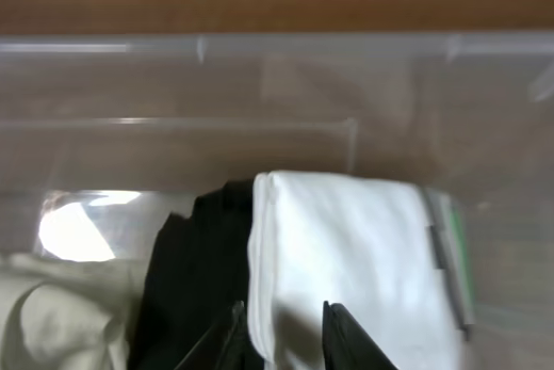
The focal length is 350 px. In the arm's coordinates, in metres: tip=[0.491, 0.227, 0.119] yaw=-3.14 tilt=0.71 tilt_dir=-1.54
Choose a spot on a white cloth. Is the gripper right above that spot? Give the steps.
White cloth: pixel (348, 256)
Where the gripper would land: (294, 311)
Offset right in the image ≈ 0.022 m
Offset up in the image ≈ 0.021 m
Image right, in the arm's axes = (cos(yaw), sin(yaw)) = (cos(-3.14), sin(-3.14)) = (-1.000, -0.002)
Image up, in the arm's axes = (-sin(yaw), cos(yaw)) = (0.002, -1.000)
Move = offset right × image right + offset up × image up = 0.022 × (-1.000, -0.002) + 0.021 × (0.002, -1.000) = (-0.022, -0.021) m
New position = tip + move = (0.491, 0.227) + (-0.022, -0.021) = (0.469, 0.206) m
Distance to move = √((-0.022)² + (-0.021)²) = 0.030 m
Lined up (within 0.02 m)? 0.030 ≥ 0.02, so no
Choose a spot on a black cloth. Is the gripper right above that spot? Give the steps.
Black cloth: pixel (195, 278)
Where the gripper would land: (294, 311)
Offset right in the image ≈ -0.046 m
Offset up in the image ≈ 0.012 m
Image right, in the arm's axes = (cos(yaw), sin(yaw)) = (cos(-3.14), sin(-3.14)) = (-1.000, -0.002)
Image up, in the arm's axes = (-sin(yaw), cos(yaw)) = (0.002, -1.000)
Move = offset right × image right + offset up × image up = -0.046 × (-1.000, -0.002) + 0.012 × (0.002, -1.000) = (0.046, -0.012) m
New position = tip + move = (0.491, 0.227) + (0.046, -0.012) = (0.537, 0.215) m
Distance to move = √(0.046² + (-0.012)²) = 0.048 m
Lined up (within 0.02 m)? 0.048 ≥ 0.02, so no
